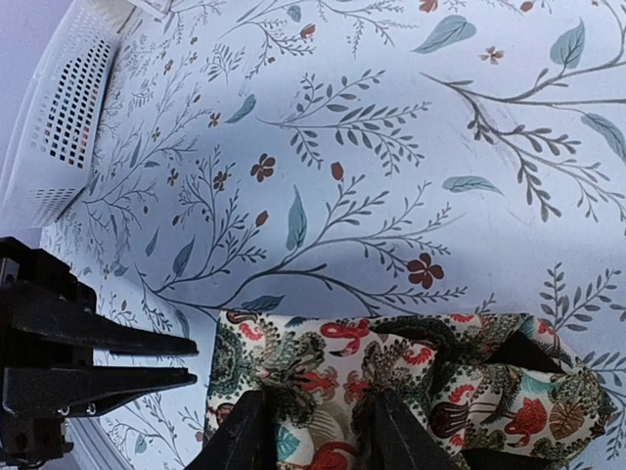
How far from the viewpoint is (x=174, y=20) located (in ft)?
1.001

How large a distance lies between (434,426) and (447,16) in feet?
0.592

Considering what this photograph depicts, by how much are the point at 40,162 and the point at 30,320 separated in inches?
10.87

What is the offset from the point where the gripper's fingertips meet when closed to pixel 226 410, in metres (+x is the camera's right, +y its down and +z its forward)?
(-0.031, 0.006, 0.004)

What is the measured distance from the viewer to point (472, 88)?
0.126 meters

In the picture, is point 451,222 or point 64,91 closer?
point 451,222

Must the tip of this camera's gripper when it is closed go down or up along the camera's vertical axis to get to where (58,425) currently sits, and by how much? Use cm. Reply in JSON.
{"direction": "down", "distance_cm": 4.3}

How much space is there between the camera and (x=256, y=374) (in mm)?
93

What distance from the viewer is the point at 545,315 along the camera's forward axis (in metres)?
0.099

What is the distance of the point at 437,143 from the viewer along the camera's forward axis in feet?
0.433

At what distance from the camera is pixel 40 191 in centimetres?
29.2

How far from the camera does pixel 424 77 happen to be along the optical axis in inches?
5.47

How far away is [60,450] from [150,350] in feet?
0.281

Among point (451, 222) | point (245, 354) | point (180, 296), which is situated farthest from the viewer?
point (180, 296)

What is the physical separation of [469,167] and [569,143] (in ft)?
0.145

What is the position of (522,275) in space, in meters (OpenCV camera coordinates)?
(0.077, 0.016, 0.106)

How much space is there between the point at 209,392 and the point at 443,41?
182 mm

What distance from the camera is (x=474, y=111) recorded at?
0.124 meters

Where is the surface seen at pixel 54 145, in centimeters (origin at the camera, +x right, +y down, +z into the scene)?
(-29.3, -9.8, 28.7)

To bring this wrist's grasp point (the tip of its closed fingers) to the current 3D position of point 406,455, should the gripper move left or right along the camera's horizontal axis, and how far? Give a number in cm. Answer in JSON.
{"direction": "right", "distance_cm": 1.8}

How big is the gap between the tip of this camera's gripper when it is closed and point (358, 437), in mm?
19

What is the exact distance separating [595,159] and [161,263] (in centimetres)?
26.0

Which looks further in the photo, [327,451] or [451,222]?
[451,222]

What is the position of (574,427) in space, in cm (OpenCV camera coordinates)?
(8.6, 6.4, 7.3)

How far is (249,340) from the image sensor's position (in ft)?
0.326

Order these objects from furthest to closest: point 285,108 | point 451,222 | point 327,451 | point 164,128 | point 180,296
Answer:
point 164,128
point 180,296
point 285,108
point 451,222
point 327,451

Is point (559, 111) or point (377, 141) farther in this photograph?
point (377, 141)
